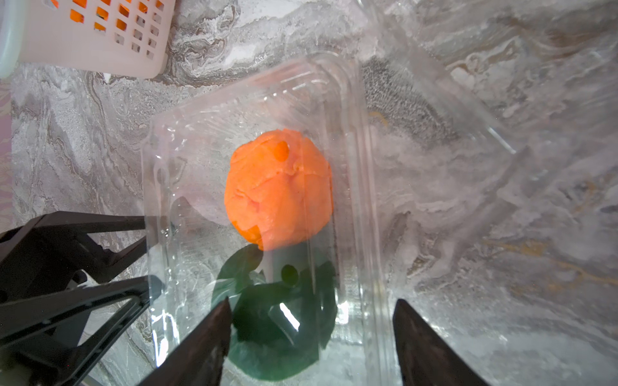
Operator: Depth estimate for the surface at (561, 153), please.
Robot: I'd say 10.5 centimeters.
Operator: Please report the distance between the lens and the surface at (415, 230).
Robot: The surface at (415, 230) sits about 13.3 centimeters away.
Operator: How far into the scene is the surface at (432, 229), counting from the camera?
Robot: Looks like 12.9 centimeters.
